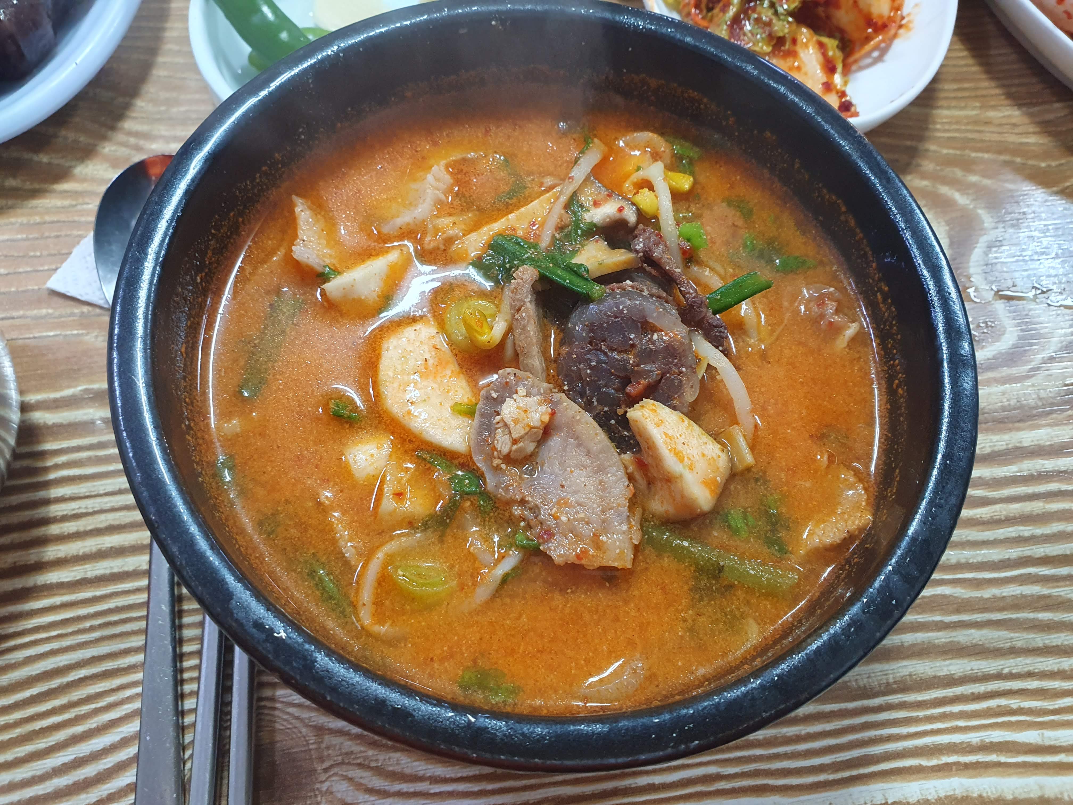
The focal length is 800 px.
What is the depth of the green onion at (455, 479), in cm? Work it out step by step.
Edges: (419, 450), (494, 508)
Actual size ≈ 2.1 cm
Size in the image = √((494 − 419)² + (508 − 450)²) = 95 px
Distance = focal length × actual size / size in the image = 800 × 2.1 / 95 = 17.7 cm
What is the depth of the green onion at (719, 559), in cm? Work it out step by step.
Edges: (642, 530), (793, 585)
Actual size ≈ 3.4 cm
Size in the image = √((793 − 642)² + (585 − 530)²) = 161 px
Distance = focal length × actual size / size in the image = 800 × 3.4 / 161 = 16.9 cm
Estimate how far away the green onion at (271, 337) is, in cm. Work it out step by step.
Edges: (292, 292), (242, 395)
Actual size ≈ 2.6 cm
Size in the image = √((292 − 242)² + (395 − 292)²) = 114 px
Distance = focal length × actual size / size in the image = 800 × 2.6 / 114 = 18.2 cm
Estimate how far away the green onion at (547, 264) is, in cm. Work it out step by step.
Edges: (486, 250), (603, 295)
Actual size ≈ 2.9 cm
Size in the image = √((603 − 486)² + (295 − 250)²) = 125 px
Distance = focal length × actual size / size in the image = 800 × 2.9 / 125 = 18.6 cm
